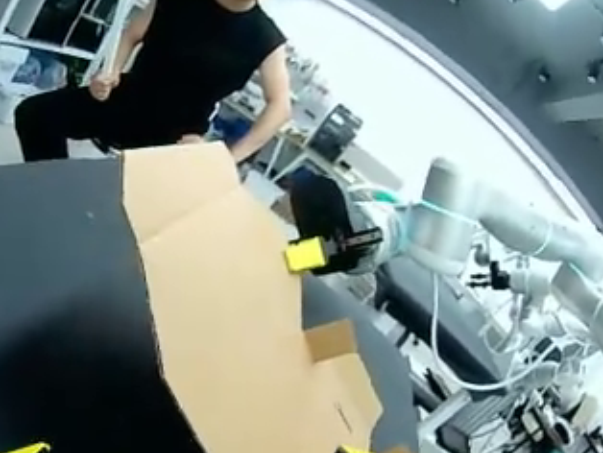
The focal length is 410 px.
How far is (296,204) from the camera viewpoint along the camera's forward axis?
0.484 meters

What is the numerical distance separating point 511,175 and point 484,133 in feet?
2.032

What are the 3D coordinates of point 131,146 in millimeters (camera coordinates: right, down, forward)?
(-547, -284, 1258)

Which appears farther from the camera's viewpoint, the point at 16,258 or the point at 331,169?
the point at 331,169

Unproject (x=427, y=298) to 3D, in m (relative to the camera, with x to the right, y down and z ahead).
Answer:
(0.513, 0.263, 1.564)

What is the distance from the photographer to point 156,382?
11.84 inches

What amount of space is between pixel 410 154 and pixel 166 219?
4.985 metres

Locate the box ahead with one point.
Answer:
(239, 336)

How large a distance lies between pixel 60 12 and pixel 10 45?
1.607 feet

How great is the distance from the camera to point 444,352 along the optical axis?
1395 mm

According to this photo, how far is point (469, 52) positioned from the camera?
13.747 ft

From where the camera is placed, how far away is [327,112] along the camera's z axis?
4942 millimetres

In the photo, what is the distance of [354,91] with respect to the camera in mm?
4890

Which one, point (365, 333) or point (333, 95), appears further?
point (333, 95)

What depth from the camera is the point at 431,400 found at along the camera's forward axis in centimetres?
203.9

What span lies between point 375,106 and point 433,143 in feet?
2.694

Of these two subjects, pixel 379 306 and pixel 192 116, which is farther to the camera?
pixel 379 306

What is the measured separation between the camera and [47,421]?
0.654 ft
